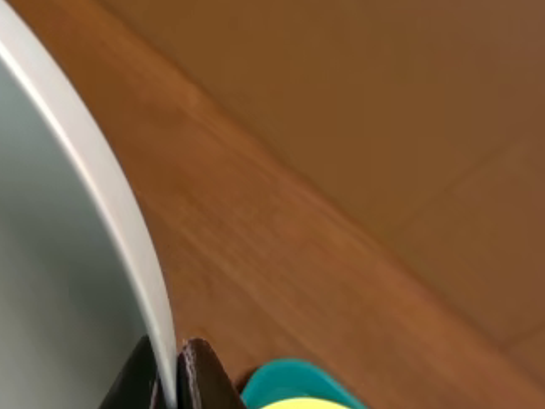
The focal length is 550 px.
**Question:** Tell me the distance from the viewpoint to the surface at 176,82.
A) 0.771 m
B) 0.532 m
**Answer:** B) 0.532 m

**Question:** Tell me the distance from the viewpoint to the surface at 223,108.
A) 0.272 m
B) 0.067 m
C) 0.548 m
D) 0.135 m
**Answer:** C) 0.548 m

**Question:** Tell me the distance from the viewpoint to the surface at 495,314.
A) 0.548 m
B) 1.096 m
C) 2.190 m
D) 4.379 m
**Answer:** A) 0.548 m

**Question:** Tell me the distance from the viewpoint to the surface at 426,128.
A) 0.274 m
B) 0.487 m
**Answer:** B) 0.487 m

**Question:** Tell me the distance from the viewpoint to the surface at 358,247.
A) 0.527 m
B) 0.315 m
C) 0.880 m
**Answer:** A) 0.527 m

**Question:** Tell me the distance from the viewpoint to the surface at 388,170.
A) 0.730 m
B) 0.518 m
**Answer:** B) 0.518 m

**Question:** Is the separation between the surface at 312,403 and the camera under 0.2 m?
A) No
B) Yes
**Answer:** A) No

**Question:** What's the length of the vector from the surface at 495,314 to the surface at 176,82?
A) 0.368 m
B) 0.102 m
C) 0.054 m
D) 0.194 m
**Answer:** A) 0.368 m

